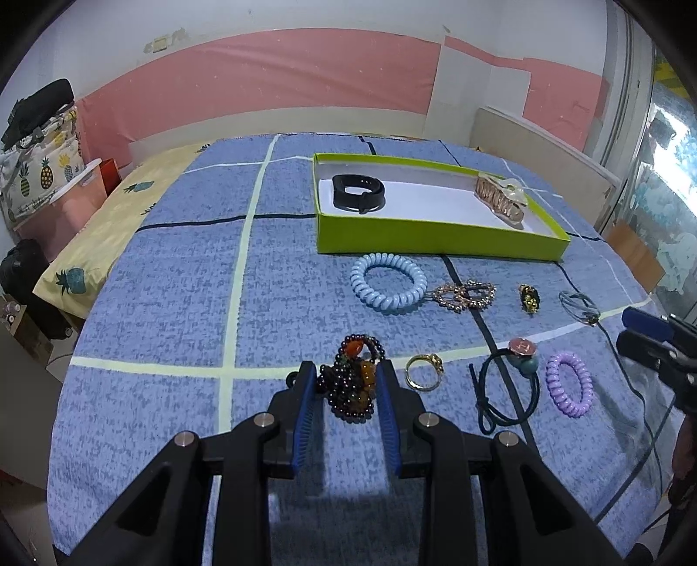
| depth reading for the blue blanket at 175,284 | 16.9 cm. |
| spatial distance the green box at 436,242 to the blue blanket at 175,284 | 20.3 cm. |
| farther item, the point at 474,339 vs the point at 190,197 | The point at 190,197. |
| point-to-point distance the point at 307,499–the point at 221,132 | 156.0 cm. |
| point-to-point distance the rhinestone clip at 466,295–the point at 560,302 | 11.4 cm. |
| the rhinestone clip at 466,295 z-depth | 18.1 cm. |
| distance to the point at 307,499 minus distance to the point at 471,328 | -7.1 cm. |
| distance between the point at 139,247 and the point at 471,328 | 28.8 cm. |
